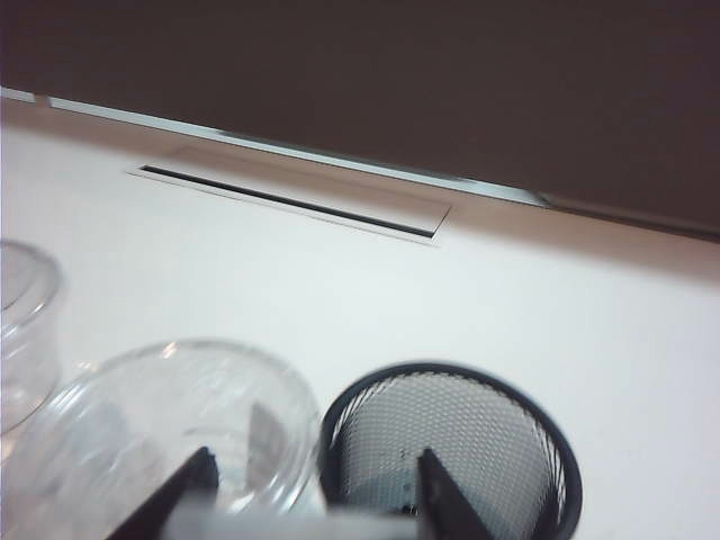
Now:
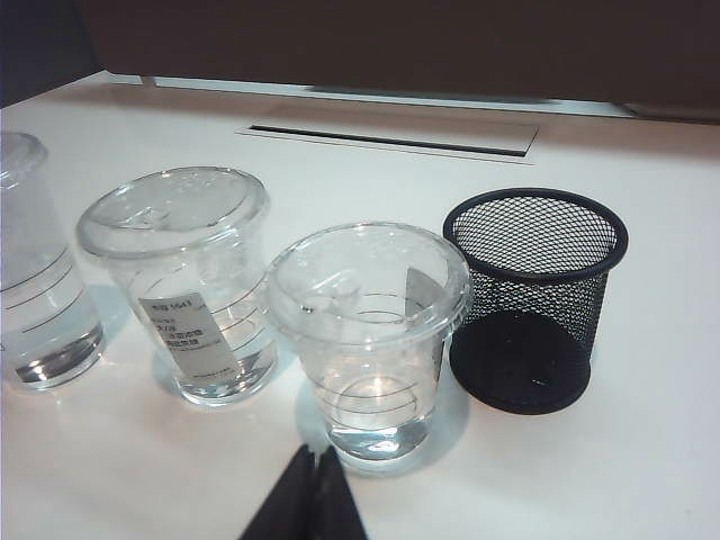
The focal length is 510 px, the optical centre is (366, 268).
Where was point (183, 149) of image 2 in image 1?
[55, 184]
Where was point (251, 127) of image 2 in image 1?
[143, 168]
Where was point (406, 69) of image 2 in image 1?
[322, 127]
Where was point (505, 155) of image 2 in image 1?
[412, 234]
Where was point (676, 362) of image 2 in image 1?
hidden
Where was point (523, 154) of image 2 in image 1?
[431, 235]
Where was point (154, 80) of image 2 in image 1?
[50, 100]
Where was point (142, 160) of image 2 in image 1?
[1, 192]
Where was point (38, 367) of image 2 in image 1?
out of view
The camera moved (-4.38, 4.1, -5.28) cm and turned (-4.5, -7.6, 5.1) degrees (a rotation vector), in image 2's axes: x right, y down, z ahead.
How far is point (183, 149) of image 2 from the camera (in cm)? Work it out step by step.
In image 1: (55, 184)
Lens distortion: small
Without the rotation = (55, 184) rotated by (4.5, 7.6, -5.1) degrees = (130, 173)
Shift in x = 130 - 183 = -53 px
Pixels from centre = 130 - 366 = -236 px
Depth = (focal length * move right - pixels from centre * move ahead) / shift = (510 * (-4.38) - (-236) * (-5.28)) / (-53) = (-2233.8 - 1246.08) / (-53) = -3479.88 / (-53) = 65.7 cm
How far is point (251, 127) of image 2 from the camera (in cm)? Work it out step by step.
In image 1: (143, 168)
Lens distortion: small
Without the rotation = (143, 168) rotated by (4.5, 7.6, -5.1) degrees = (207, 148)
Shift in x = 207 - 251 = -44 px
Pixels from centre = 207 - 366 = -159 px
Depth = (focal length * move right - pixels from centre * move ahead) / shift = (510 * (-4.38) - (-159) * (-5.28)) / (-44) = (-2233.8 - 839.52) / (-44) = -3073.32 / (-44) = 69.8 cm
